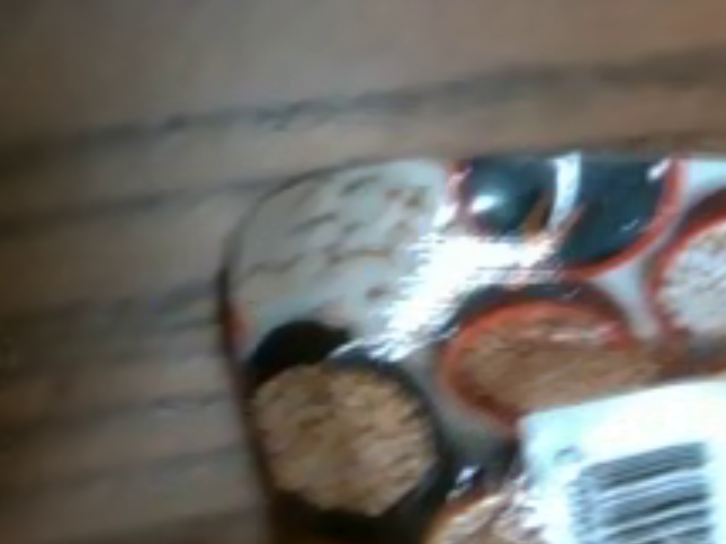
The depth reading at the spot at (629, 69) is 12.7 cm.
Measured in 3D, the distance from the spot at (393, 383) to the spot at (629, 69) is 4.7 cm.
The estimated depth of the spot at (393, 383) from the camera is 11.3 cm.
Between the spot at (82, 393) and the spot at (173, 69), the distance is 3.4 cm.
